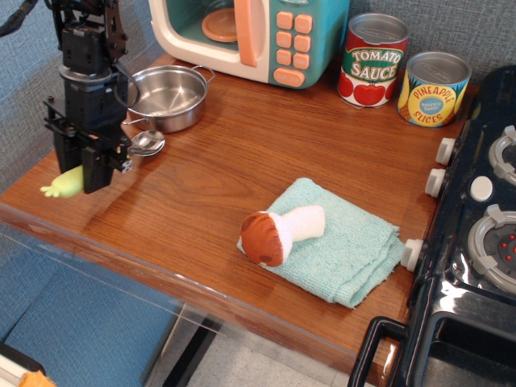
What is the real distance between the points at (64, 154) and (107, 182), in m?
0.04
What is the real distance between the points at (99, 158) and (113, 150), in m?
0.01
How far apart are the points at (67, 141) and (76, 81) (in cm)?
7.0
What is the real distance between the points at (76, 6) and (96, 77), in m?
0.06
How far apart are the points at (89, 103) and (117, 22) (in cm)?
6.9
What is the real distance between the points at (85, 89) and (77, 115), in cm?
2.9
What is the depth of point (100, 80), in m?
0.39
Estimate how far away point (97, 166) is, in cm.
42.6
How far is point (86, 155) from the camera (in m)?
0.42
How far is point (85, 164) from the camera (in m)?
0.43
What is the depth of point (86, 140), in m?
0.43
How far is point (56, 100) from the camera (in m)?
0.45
